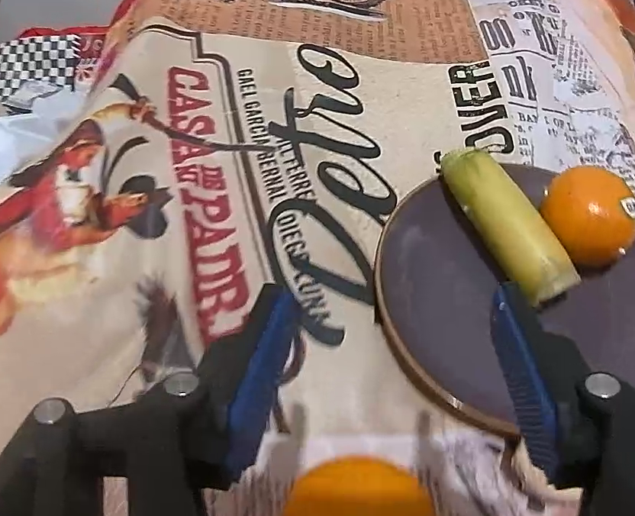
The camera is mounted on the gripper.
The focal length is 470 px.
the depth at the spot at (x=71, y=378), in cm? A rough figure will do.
Close to 23 cm.
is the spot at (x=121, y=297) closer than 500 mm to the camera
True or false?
True.
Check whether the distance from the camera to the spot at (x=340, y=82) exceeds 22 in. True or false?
False.
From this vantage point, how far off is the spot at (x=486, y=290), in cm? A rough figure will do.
27 cm, roughly.
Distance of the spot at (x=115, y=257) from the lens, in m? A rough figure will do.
It's roughly 0.26 m from the lens.
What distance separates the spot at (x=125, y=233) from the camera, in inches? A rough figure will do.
Roughly 11 in from the viewpoint.
